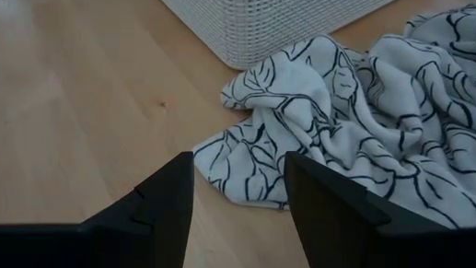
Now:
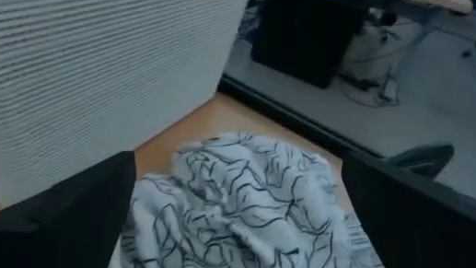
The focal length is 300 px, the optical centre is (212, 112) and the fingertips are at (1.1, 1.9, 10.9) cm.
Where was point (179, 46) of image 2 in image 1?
out of view
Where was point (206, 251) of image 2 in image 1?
out of view
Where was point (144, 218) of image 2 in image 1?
[395, 74]
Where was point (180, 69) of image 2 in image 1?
out of view
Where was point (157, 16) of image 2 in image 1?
out of view
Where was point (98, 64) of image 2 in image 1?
out of view
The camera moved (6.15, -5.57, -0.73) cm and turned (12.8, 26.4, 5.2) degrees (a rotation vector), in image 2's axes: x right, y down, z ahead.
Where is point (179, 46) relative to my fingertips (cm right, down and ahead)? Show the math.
Same point in image 1: out of view, so can't triangulate
Depth by eye ≈ 26.4 cm
Right of the camera = (x - centre x) × depth / focal length = (179 - 212) × 26.4 / 300 = -2.9 cm
Down from the camera = (y - centre y) × depth / focal length = (46 - 112) × 26.4 / 300 = -5.8 cm
Offset = (right, down, depth) - fingertips = (-2.9, -5.8, 26.4) - (1.1, 1.9, 10.9) = (-4.0, -7.7, 15.5) cm
If I closed now, would that point be between the fingertips? no
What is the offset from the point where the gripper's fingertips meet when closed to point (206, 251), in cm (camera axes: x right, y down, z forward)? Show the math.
Same point in image 1: out of view, so can't triangulate
Depth by eye ≈ 18.4 cm
Right of the camera = (x - centre x) × depth / focal length = (206 - 212) × 18.4 / 300 = -0.4 cm
Down from the camera = (y - centre y) × depth / focal length = (251 - 112) × 18.4 / 300 = 8.5 cm
Offset = (right, down, depth) - fingertips = (-0.4, 8.5, 18.4) - (1.1, 1.9, 10.9) = (-1.5, 6.6, 7.5) cm
If I closed now, would that point be between the fingertips? no
